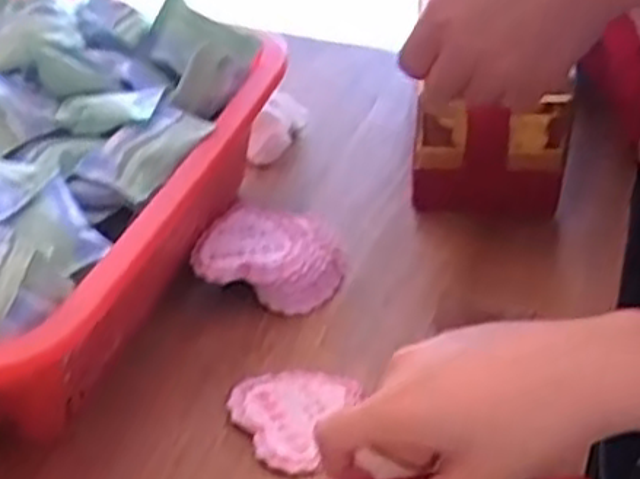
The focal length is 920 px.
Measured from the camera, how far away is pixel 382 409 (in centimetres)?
38.0

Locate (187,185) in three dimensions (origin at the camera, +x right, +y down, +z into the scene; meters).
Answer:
(-0.076, -0.031, 0.528)

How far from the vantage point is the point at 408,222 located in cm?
58.2

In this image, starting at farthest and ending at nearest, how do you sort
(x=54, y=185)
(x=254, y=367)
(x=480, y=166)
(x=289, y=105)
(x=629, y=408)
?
(x=289, y=105) → (x=480, y=166) → (x=254, y=367) → (x=54, y=185) → (x=629, y=408)

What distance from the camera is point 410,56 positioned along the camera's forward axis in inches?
19.34

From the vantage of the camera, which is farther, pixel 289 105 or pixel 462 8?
pixel 289 105

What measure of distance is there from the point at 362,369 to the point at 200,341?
87mm

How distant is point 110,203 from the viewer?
1.498 feet

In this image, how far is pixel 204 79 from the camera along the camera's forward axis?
1.702ft

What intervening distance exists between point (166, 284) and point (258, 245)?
0.06m

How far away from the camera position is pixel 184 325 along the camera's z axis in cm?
49.3

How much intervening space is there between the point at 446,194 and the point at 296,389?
17.2 cm

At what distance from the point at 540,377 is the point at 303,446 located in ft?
0.42

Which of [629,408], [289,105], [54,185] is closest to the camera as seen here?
[629,408]

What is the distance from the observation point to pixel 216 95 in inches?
20.90

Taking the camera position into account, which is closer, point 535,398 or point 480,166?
point 535,398

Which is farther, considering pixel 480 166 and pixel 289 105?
pixel 289 105

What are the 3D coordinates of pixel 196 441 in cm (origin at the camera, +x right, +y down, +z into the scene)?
(-6.2, 10.1, 45.6)

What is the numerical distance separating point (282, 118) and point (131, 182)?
20.0cm

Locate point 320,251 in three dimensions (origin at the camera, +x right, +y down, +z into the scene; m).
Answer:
(0.000, 0.007, 0.526)

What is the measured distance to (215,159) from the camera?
0.54 m

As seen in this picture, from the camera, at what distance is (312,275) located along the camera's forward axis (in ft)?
1.70

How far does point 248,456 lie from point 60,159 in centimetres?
17.5
